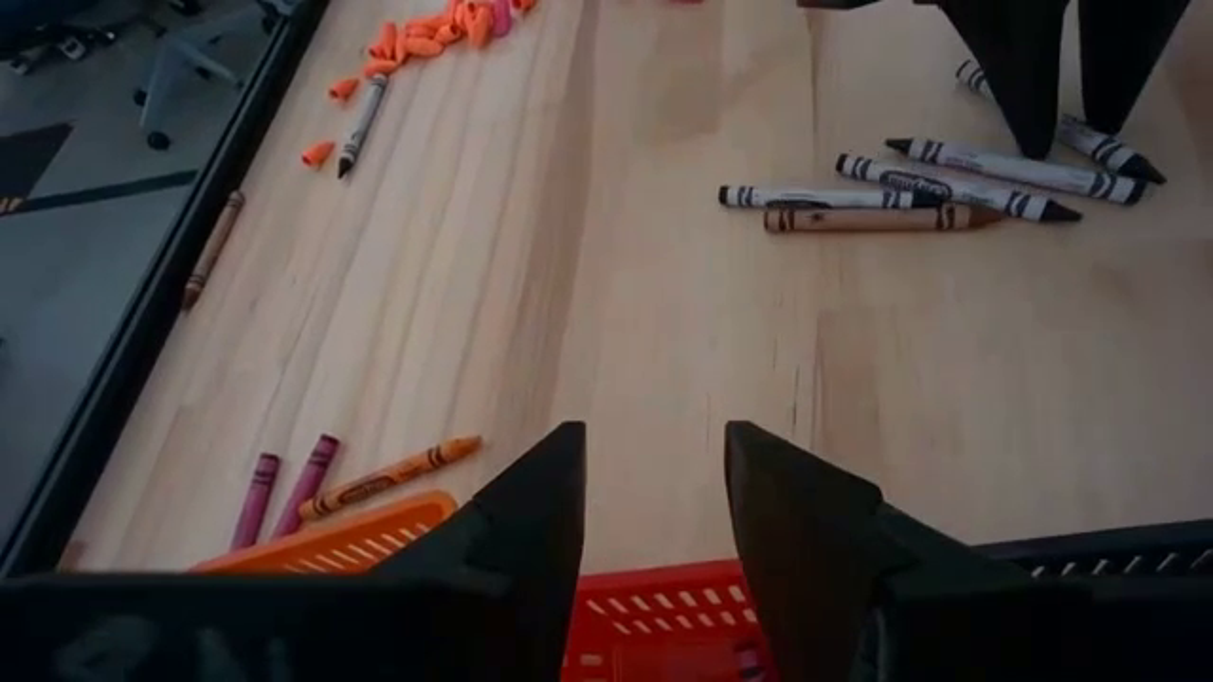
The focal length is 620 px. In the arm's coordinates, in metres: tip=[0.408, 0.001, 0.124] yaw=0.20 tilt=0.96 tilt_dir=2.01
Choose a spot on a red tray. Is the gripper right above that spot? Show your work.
Red tray: pixel (662, 616)
Where the gripper would land: (760, 590)
Offset right in the image ≈ -0.028 m
Offset up in the image ≈ -0.011 m
Image right, in the arm's axes = (cos(yaw), sin(yaw)) = (cos(0.20), sin(0.20)) = (0.980, 0.199)
Image up, in the arm's axes = (-sin(yaw), cos(yaw)) = (-0.199, 0.980)
Move = offset right × image right + offset up × image up = -0.028 × (0.980, 0.199) + (-0.011) × (-0.199, 0.980) = (-0.025, -0.016) m
Target = tip + move = (0.408, 0.001) + (-0.025, -0.016) = (0.383, -0.015) m
Distance to move = √((-0.025)² + (-0.016)²) = 0.030 m
Lined up (within 0.02 m)? 0.030 ≥ 0.02, so no
